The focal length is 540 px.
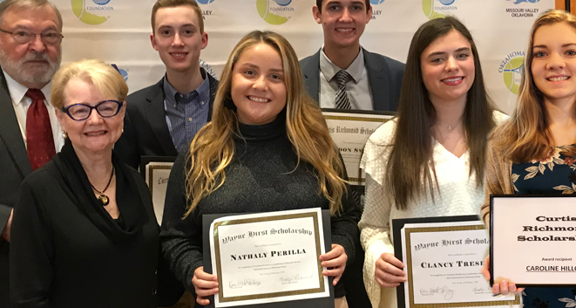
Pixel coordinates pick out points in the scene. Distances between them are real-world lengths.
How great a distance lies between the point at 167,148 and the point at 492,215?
183 centimetres

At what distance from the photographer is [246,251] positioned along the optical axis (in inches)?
78.4

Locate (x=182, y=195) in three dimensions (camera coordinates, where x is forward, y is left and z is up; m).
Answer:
(2.18, 0.42, -0.16)

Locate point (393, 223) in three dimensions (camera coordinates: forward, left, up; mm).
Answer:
(1960, -383, -253)

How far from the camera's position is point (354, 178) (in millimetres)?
2680

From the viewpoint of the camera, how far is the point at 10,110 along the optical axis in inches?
99.8

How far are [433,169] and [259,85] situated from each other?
0.76m

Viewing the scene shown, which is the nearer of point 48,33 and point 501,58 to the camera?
point 48,33

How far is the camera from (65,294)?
2008 millimetres

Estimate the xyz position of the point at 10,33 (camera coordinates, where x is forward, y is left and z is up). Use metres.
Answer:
(2.70, 1.37, 0.60)

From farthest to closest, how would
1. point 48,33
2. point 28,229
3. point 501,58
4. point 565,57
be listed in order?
point 501,58, point 48,33, point 28,229, point 565,57

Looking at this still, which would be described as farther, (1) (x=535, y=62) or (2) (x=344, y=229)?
(2) (x=344, y=229)

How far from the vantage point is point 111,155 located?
7.39 feet

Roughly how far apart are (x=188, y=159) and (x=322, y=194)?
567mm

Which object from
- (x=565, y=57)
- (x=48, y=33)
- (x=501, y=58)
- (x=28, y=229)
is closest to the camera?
(x=565, y=57)

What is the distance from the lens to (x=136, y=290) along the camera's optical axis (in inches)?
82.4

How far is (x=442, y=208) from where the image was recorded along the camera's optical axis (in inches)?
80.0

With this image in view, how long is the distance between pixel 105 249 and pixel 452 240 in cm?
126

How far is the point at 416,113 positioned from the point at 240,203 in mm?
773

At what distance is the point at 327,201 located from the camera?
7.09 feet

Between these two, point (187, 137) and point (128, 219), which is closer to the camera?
point (128, 219)

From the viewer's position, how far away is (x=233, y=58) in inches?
89.0

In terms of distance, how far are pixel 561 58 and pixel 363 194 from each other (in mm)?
1304
